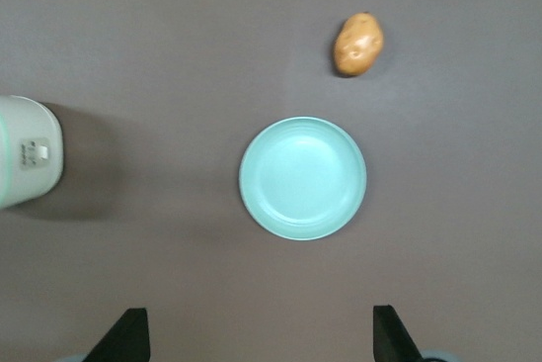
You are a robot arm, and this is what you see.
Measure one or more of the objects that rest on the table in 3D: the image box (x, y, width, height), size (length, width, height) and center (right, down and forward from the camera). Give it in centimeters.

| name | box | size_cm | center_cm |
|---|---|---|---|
| turquoise plate | [239, 117, 127, 123] | [19.6, 19.3, 2.1] | [5.1, -0.3, 61.5] |

